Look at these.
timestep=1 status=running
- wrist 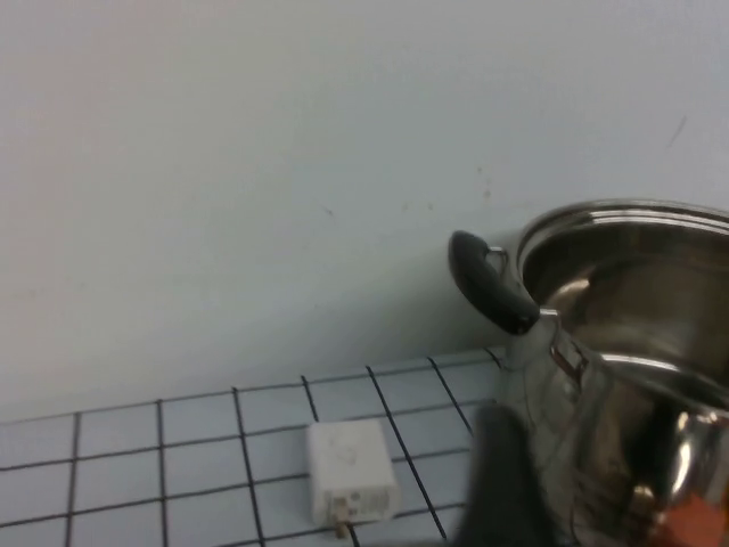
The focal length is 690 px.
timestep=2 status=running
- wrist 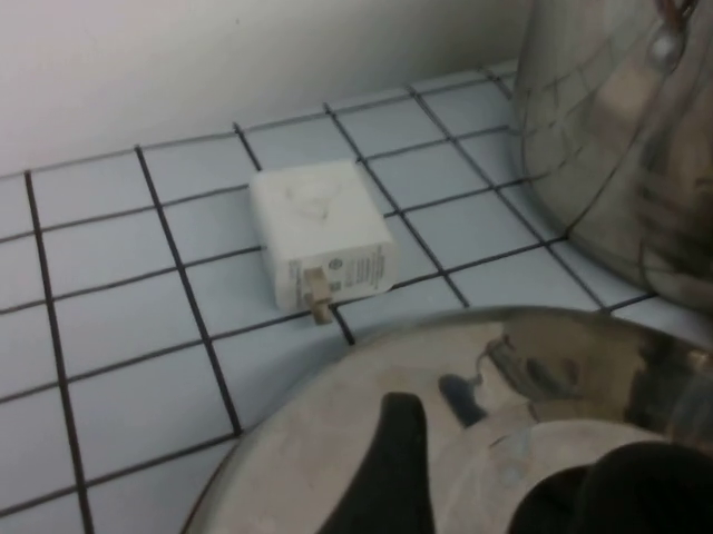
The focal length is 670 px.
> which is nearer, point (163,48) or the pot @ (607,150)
the pot @ (607,150)
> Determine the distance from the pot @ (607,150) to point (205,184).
about 0.172 metres
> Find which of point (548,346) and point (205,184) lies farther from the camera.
point (205,184)
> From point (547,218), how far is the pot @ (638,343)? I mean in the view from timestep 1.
about 0.137 metres
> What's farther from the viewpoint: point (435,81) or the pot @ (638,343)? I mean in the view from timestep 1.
the pot @ (638,343)
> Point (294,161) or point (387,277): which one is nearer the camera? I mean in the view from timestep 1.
point (294,161)
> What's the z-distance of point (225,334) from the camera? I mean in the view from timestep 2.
about 0.241 metres
